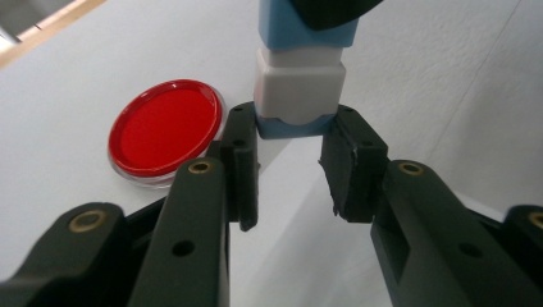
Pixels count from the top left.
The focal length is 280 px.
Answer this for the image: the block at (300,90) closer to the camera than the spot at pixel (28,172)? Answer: Yes.
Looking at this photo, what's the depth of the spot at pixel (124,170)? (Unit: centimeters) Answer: That's 16.1cm.
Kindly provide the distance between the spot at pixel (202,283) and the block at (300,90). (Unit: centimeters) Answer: Straight line: 6.6cm.
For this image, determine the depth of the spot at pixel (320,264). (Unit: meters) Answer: It's roughly 0.126m from the lens.
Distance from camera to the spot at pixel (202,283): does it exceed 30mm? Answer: Yes.
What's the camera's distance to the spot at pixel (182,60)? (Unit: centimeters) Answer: The spot at pixel (182,60) sits about 23.2cm away.
